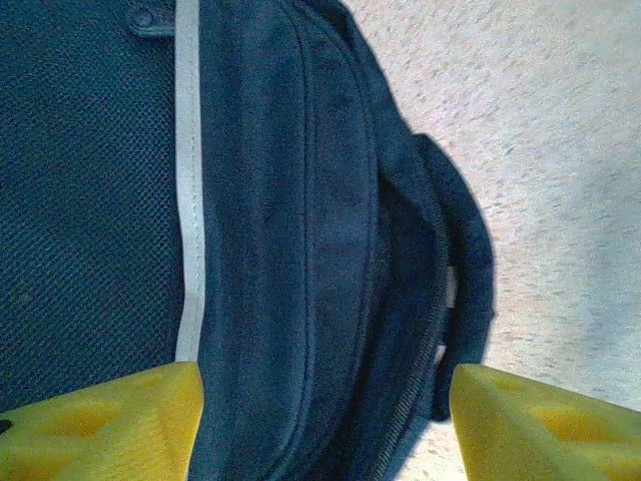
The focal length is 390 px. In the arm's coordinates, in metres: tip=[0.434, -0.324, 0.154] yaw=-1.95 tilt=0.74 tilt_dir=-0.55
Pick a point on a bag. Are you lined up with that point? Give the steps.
Bag: at (256, 219)
Going straight down, the gripper lands at: (301, 366)
Gap right in the picture ≈ -0.020 m
Gap up in the picture ≈ 0.059 m
Picture right, in the arm's axes = (cos(yaw), sin(yaw)) = (cos(-1.95), sin(-1.95)) = (-0.370, -0.929)
Picture up, in the arm's axes = (-sin(yaw), cos(yaw)) = (0.929, -0.370)
Move = gap right · picture right + gap up · picture up = -0.020 · (-0.370, -0.929) + 0.059 · (0.929, -0.370) = (0.062, -0.003) m
Goal = tip + move = (0.434, -0.324) + (0.062, -0.003) = (0.496, -0.327) m
Distance to move = √(0.062² + (-0.003)²) = 0.062 m
Lined up (within 0.02 m)? 0.062 ≥ 0.02, so no
